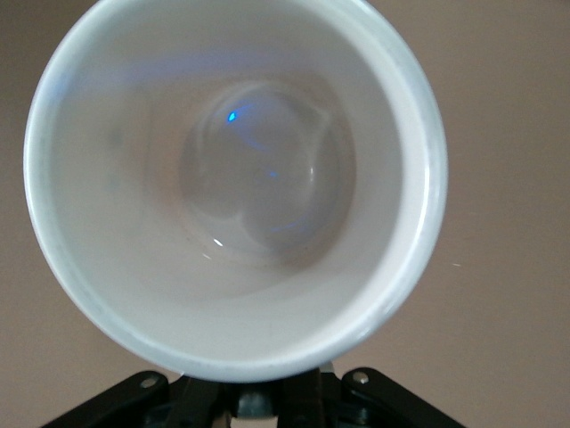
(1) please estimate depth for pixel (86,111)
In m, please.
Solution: Looks like 0.086 meters.
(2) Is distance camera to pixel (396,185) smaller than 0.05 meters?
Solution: No
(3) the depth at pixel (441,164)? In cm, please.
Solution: Its depth is about 8.3 centimeters.
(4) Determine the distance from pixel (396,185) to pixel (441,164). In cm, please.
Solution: ~1.4 centimeters
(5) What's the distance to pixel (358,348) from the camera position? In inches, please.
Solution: 7.5 inches, roughly.
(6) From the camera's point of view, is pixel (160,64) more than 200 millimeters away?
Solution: No
